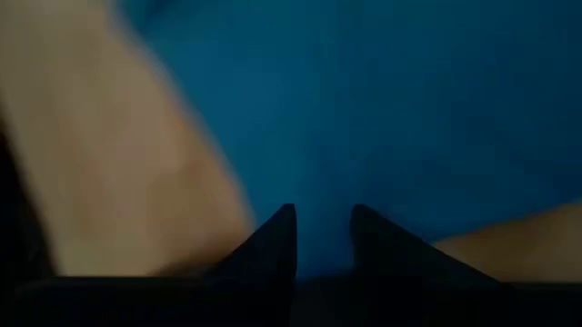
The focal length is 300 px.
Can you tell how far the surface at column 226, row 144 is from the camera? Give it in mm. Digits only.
143
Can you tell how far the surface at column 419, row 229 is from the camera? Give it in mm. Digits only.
107
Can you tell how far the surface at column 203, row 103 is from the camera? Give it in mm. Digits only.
147
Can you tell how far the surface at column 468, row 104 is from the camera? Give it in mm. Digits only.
94
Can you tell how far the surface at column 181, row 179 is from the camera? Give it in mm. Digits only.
166
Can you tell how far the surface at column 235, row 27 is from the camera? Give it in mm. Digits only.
131
